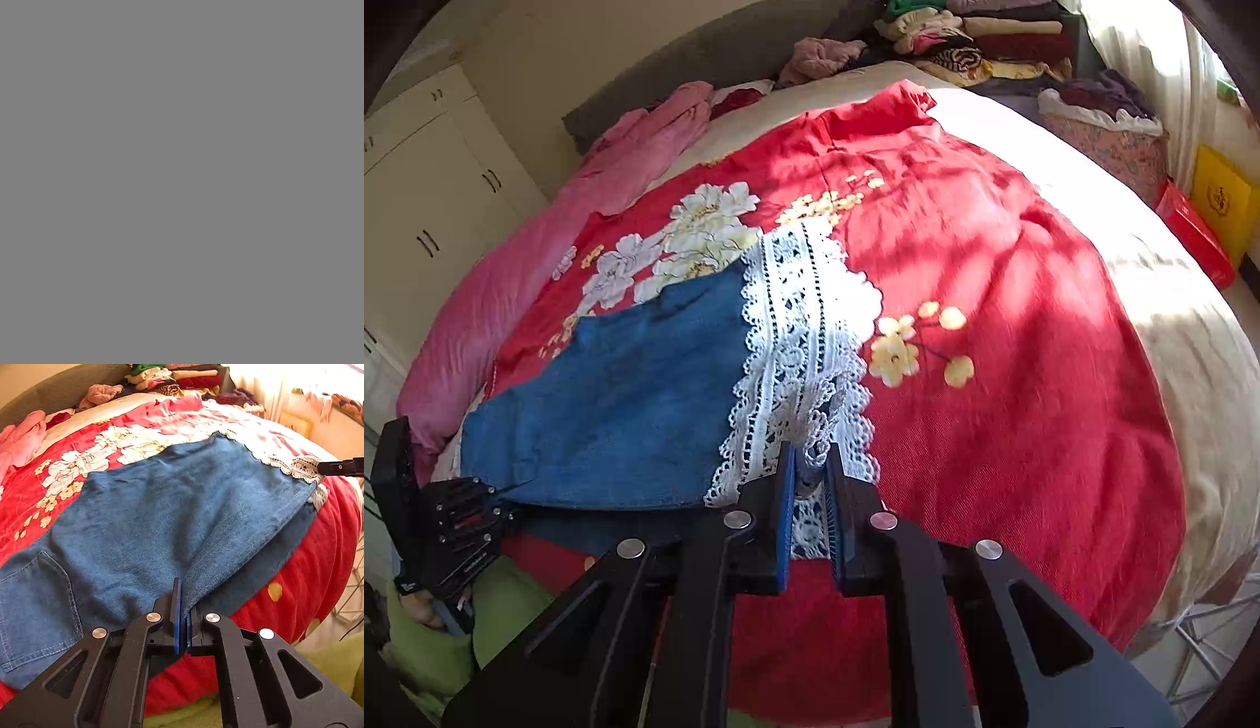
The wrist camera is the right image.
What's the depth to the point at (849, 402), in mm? 161mm.
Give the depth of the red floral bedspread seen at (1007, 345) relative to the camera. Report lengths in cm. 16cm.
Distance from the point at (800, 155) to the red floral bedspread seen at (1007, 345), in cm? 42cm.
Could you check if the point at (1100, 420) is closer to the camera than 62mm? No.
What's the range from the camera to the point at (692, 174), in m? 0.52m.
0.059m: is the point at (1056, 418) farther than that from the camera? Yes.
